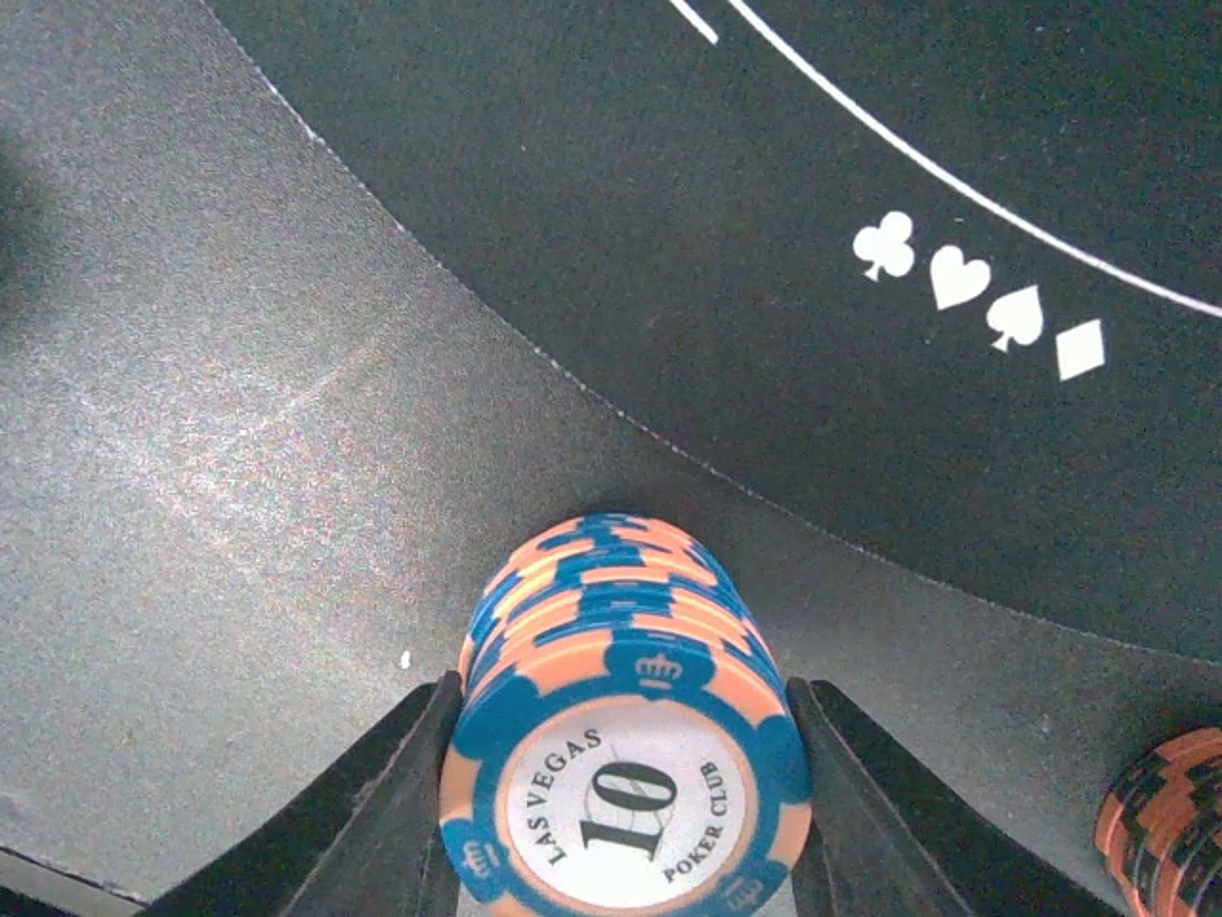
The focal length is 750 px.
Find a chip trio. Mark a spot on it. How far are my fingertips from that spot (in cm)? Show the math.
Where the fingertips would meet: pixel (625, 721), depth ≈ 9.6 cm
Chip trio: pixel (625, 774), depth ≈ 7.8 cm
Forward = object depth - fingertip depth = 7.8 - 9.6 = -1.8 cm
Right of the fingertips ≈ 0.0 cm
Down from the fingertips ≈ -0.1 cm
Straight-line distance = sqrt(forward^2 + right^2 + down^2) = sqrt((-1.8)^2 + 0.0^2 + (-0.1)^2) = 1.8 cm
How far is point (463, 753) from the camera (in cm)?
7.5
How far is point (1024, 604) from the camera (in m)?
0.116
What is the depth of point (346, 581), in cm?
11.7
